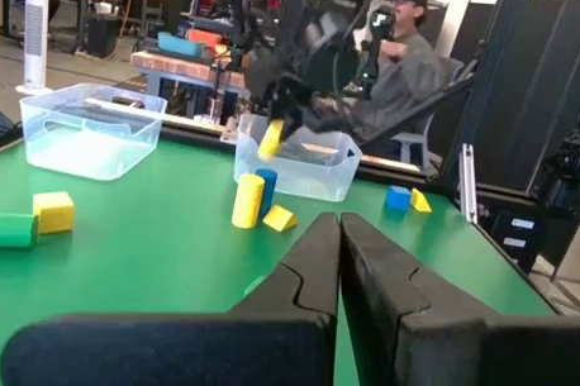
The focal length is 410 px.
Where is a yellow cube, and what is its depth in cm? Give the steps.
Location: (52, 204)
Opposite edges: (51, 192), (55, 231)
Span in pixels = sqrt((55 - 51)**2 + (231 - 192)**2) = 39 px
Physical span ~ 4.1 cm
Depth = focal length * physical span / span in pixels = 410 * 4.1 / 39 = 43.1 cm
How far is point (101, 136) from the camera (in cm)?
52.5
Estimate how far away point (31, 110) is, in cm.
50.8
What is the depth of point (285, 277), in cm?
6.9
